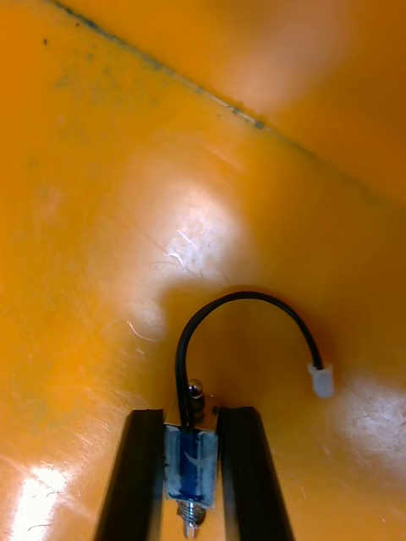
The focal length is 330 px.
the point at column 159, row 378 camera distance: 10.5 cm
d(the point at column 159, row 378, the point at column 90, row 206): 5.6 cm
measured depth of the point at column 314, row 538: 10.9 cm
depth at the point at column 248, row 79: 7.8 cm
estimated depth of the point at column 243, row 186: 8.4 cm
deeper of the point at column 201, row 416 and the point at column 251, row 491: the point at column 201, row 416
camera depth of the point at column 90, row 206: 9.4 cm
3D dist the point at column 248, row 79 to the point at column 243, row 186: 2.5 cm
